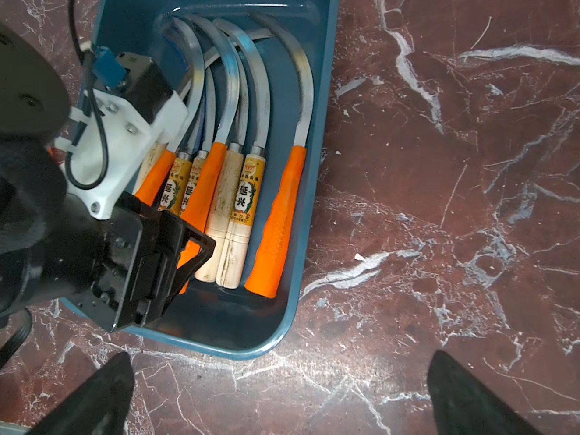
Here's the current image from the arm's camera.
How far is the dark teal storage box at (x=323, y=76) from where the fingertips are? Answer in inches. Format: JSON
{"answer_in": 8.3}

